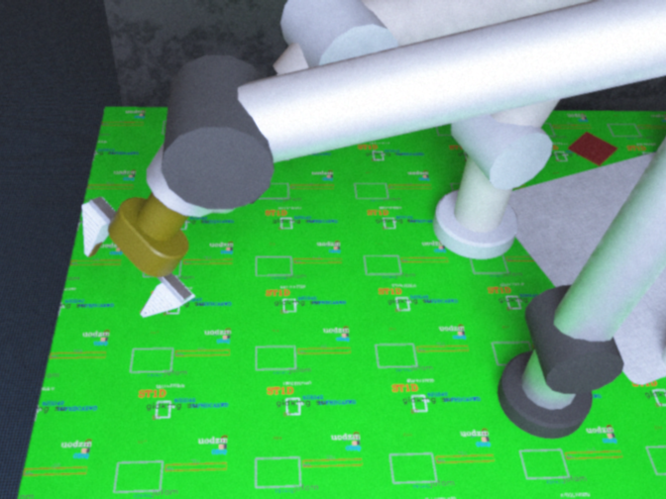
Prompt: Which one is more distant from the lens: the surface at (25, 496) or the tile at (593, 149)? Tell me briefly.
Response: The tile at (593, 149).

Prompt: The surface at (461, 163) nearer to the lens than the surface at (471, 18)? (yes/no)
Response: No.

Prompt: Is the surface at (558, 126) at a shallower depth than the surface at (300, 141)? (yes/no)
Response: No.

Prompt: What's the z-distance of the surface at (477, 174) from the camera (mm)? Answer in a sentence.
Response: The depth is 1074mm.

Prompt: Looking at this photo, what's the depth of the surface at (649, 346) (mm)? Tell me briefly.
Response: 1063mm, roughly.

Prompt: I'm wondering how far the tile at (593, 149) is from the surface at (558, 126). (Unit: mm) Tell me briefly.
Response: 84mm or so.

